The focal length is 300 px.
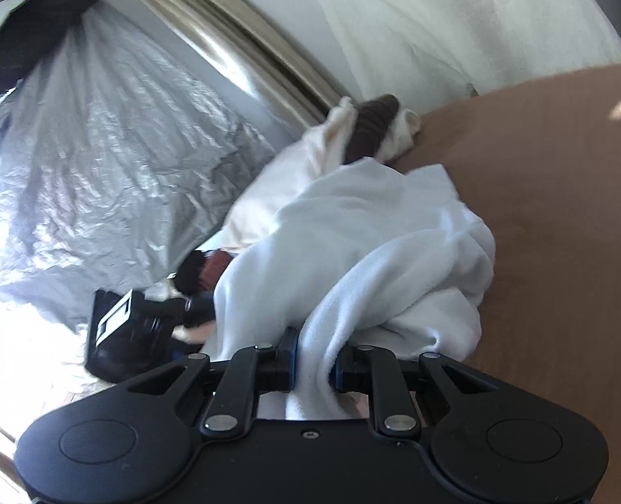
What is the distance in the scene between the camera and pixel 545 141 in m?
0.297

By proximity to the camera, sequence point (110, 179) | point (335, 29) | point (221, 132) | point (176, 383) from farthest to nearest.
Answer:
point (221, 132) → point (110, 179) → point (335, 29) → point (176, 383)

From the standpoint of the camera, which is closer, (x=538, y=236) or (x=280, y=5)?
(x=538, y=236)

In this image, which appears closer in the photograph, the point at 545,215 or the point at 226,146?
the point at 545,215

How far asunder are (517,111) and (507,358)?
1.353 ft

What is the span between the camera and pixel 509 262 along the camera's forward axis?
0.835ft

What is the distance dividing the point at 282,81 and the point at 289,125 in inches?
8.22

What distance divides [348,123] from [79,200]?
97.1 cm

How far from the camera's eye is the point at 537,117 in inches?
13.05

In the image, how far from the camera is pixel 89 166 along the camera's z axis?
868 mm

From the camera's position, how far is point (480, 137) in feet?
1.351

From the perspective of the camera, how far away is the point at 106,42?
847mm

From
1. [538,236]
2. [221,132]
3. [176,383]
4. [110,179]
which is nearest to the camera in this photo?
[176,383]

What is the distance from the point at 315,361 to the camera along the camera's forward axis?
10.4cm

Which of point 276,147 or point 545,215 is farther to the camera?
point 276,147

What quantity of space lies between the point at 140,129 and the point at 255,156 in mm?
503

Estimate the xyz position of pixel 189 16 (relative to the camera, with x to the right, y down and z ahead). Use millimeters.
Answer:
(-524, -1039, 944)

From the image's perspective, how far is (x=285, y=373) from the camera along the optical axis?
9.2 cm

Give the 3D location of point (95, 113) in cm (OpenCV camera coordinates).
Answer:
(-83.0, -54.7, 86.2)

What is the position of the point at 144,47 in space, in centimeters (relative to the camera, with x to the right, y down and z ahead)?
(-71.9, -90.4, 95.0)

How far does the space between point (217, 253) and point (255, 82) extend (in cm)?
75.0

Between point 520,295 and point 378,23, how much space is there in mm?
778

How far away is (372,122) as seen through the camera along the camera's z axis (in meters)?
0.528
